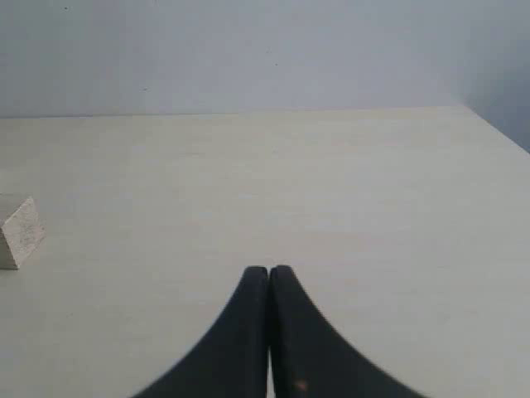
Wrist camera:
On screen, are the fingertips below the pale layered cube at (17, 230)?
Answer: Yes
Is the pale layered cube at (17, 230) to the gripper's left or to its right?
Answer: Left
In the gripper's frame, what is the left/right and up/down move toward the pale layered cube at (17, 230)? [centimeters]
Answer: 22.4 centimeters to the left and 9.9 centimeters down
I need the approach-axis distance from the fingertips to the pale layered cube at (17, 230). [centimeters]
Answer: 24.0 centimeters
